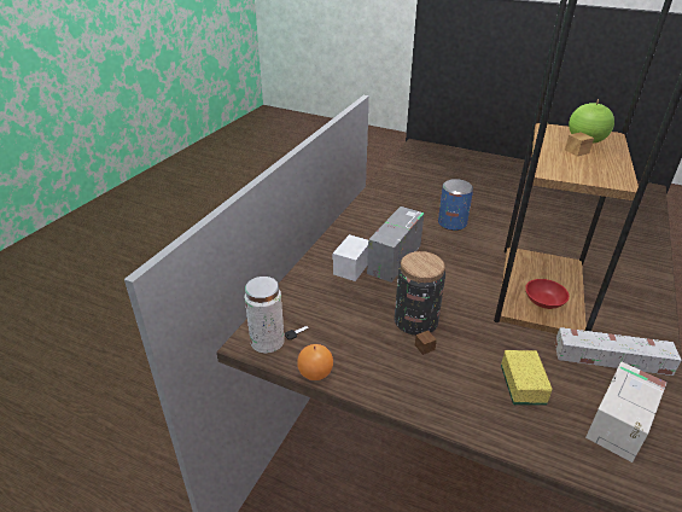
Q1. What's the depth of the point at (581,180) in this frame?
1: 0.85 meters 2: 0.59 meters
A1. 1

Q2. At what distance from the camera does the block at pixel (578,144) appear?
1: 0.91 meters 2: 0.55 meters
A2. 1

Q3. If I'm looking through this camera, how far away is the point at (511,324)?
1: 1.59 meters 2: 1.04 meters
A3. 2

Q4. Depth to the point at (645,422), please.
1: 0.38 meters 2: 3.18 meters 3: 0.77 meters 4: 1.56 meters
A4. 3

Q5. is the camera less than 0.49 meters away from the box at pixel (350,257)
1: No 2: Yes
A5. 1

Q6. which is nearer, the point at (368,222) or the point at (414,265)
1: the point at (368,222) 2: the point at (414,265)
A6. 2

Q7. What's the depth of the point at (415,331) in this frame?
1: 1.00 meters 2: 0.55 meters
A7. 1

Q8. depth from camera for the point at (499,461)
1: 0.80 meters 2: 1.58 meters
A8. 1

